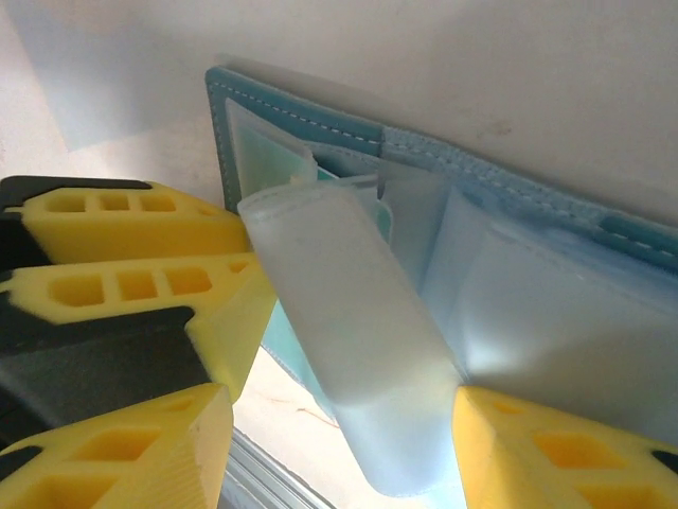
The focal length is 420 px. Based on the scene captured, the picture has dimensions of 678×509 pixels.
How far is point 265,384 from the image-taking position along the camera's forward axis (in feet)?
0.630

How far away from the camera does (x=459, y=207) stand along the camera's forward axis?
8.0 cm

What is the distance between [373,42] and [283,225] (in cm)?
4.0

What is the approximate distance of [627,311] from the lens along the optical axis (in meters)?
0.066

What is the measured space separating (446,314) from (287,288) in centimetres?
3.5

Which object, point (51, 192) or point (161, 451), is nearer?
point (161, 451)

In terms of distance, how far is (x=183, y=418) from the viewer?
73 mm

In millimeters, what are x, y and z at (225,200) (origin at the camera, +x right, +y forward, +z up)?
(-38, 140, 18)

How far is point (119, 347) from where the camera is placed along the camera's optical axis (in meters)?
0.085

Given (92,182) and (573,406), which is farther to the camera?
(92,182)

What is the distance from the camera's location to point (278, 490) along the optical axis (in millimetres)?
249

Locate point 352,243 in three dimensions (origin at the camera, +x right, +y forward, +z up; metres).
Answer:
(0.003, 0.086, 0.002)

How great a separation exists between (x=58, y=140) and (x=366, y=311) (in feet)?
0.740

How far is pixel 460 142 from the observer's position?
0.254ft

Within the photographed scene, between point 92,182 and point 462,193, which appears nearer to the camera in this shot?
point 462,193

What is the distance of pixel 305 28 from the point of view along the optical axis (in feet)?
0.290
